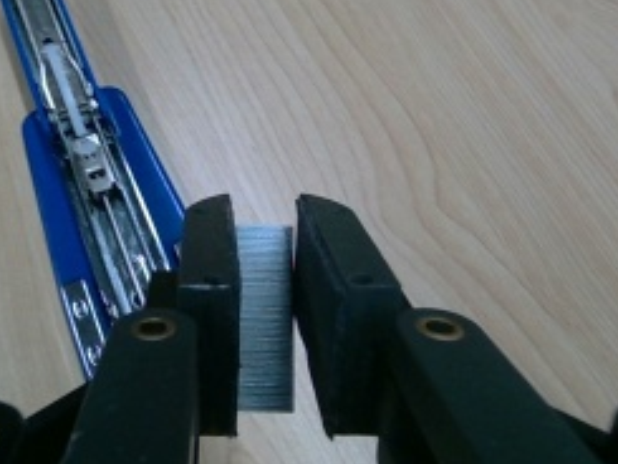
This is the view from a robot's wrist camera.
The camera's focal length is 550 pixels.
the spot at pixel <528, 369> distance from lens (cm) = 22
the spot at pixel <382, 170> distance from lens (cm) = 24
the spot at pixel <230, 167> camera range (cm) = 23
